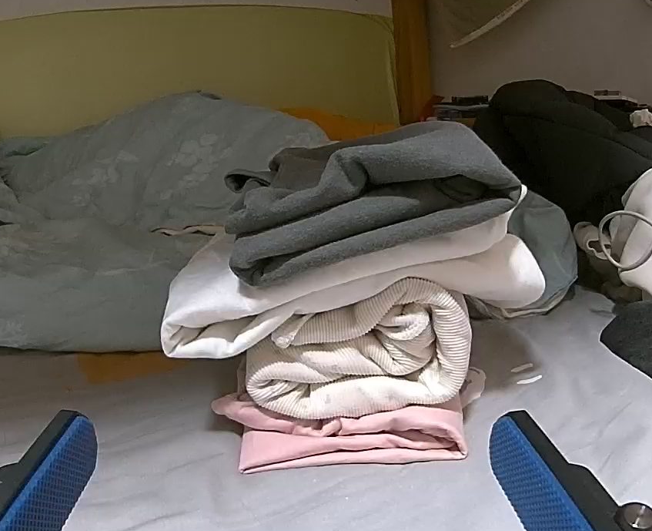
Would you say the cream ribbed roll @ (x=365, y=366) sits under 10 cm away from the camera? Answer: no
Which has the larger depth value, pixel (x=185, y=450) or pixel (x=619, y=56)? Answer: pixel (x=619, y=56)
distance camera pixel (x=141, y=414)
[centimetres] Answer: 31.1 cm
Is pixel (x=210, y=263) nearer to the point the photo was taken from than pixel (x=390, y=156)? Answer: no
